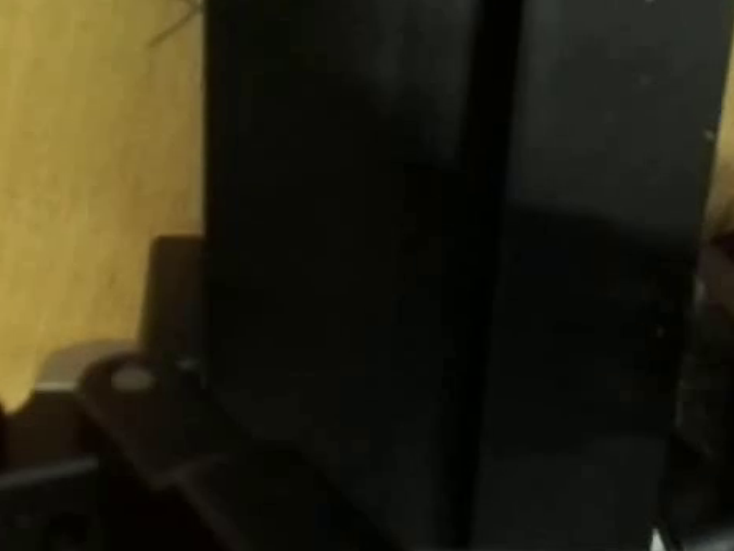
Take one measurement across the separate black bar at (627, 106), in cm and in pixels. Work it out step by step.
True size ~ 2.5 cm
Edges: (515, 98), (717, 114)
Size in the image = sqrt((717 - 515)**2 + (114 - 98)**2) = 203 px
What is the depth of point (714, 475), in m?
0.144
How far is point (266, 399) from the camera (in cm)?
15.7
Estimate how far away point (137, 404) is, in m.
0.115
